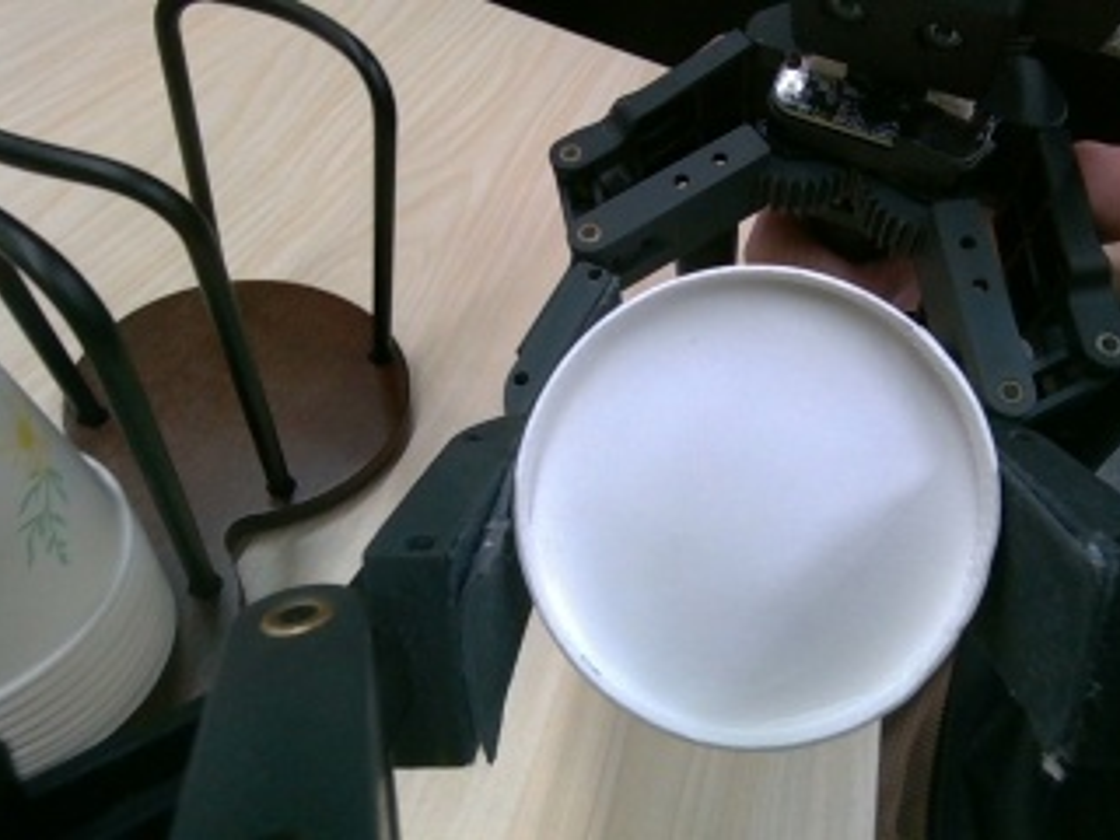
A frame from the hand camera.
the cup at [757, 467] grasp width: 5 centimetres
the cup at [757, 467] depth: 9 centimetres
